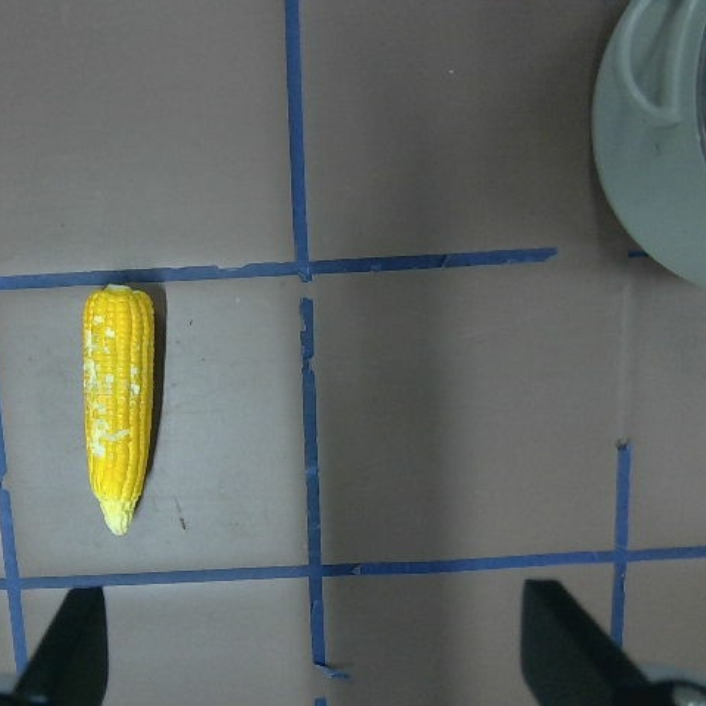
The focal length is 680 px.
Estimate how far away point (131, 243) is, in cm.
49.3
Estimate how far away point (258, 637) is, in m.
0.545
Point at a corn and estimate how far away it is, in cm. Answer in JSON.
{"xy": [119, 312], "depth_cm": 45.9}
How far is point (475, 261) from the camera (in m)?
0.493
